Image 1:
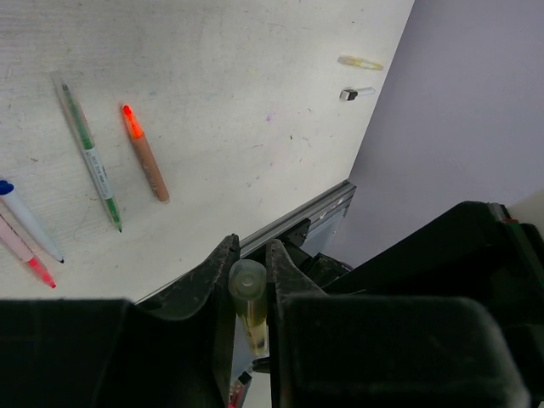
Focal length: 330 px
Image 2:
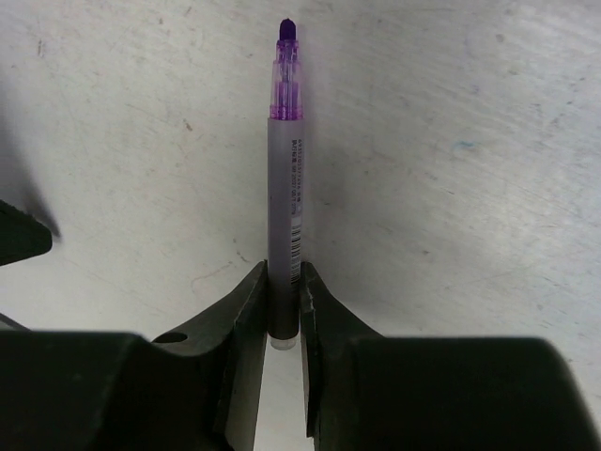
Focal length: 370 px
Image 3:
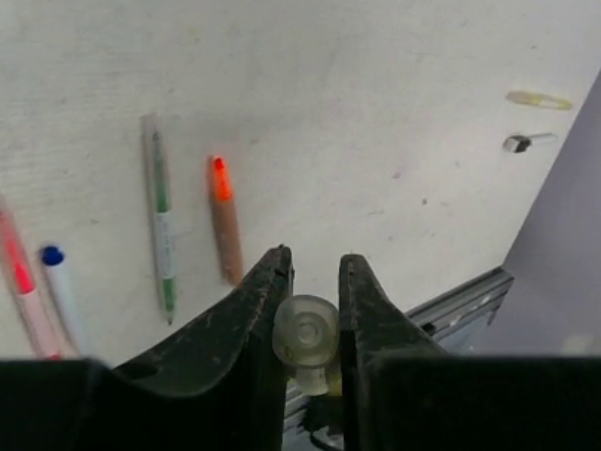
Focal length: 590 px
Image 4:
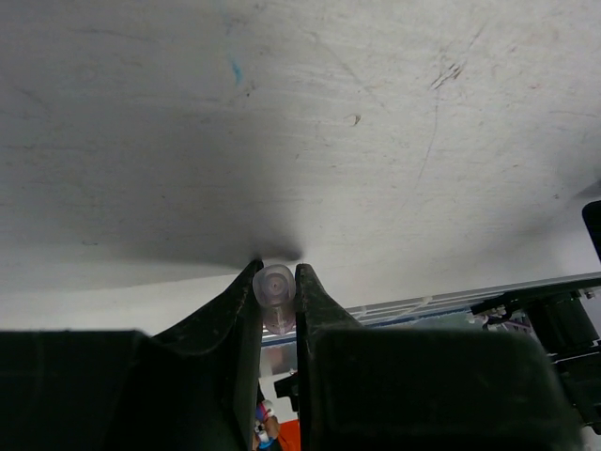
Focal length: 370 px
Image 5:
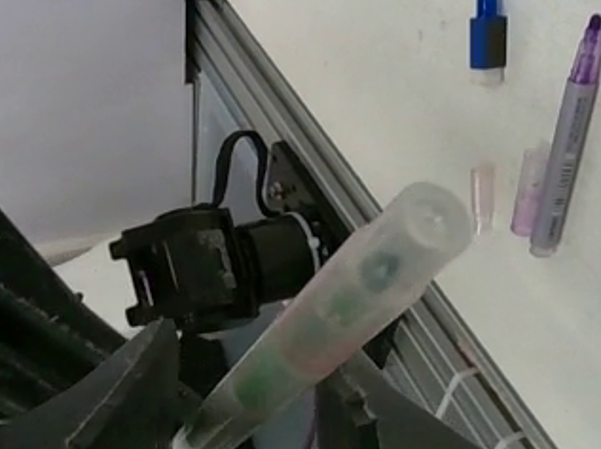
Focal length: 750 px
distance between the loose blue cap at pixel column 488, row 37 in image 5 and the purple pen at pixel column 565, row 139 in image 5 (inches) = 2.5
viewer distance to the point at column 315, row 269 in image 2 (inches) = 5.8
